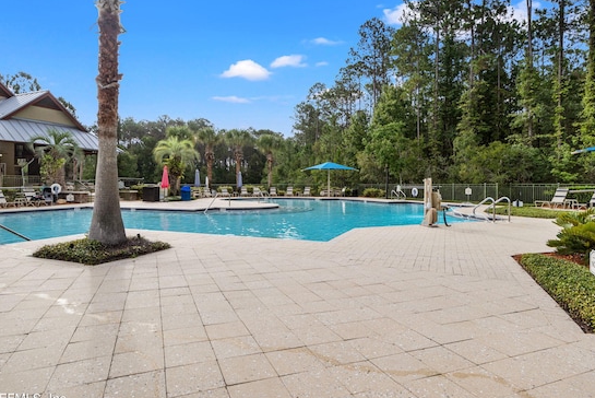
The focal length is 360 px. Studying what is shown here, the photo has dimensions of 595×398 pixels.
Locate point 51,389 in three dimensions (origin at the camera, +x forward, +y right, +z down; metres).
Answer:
(2.06, -1.37, 1.06)

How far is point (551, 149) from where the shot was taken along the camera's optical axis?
17.8 meters

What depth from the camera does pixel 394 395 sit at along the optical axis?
2012mm

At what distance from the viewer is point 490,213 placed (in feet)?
43.1

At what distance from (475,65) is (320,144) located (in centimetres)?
1316

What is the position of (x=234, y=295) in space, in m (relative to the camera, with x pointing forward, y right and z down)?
(3.78, -0.65, 0.99)

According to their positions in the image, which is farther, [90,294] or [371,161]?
[371,161]

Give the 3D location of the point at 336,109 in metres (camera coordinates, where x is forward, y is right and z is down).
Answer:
(34.22, 3.73, -8.46)

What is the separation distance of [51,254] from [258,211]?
1105 centimetres

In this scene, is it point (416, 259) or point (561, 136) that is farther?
point (561, 136)

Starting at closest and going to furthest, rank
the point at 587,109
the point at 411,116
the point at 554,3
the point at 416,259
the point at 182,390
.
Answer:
the point at 182,390 < the point at 416,259 < the point at 587,109 < the point at 554,3 < the point at 411,116

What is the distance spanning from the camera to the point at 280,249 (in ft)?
20.7

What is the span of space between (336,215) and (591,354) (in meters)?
12.6

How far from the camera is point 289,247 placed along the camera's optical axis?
21.3ft

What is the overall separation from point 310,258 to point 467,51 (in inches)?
905

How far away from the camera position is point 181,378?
2.17 metres

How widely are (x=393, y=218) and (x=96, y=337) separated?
40.8 ft

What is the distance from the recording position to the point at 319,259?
554 centimetres

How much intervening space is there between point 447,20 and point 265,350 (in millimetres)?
25207

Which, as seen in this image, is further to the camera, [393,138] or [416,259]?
[393,138]

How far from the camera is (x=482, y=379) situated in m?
2.17

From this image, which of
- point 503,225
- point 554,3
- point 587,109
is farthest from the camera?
point 554,3

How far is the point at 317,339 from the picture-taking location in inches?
107
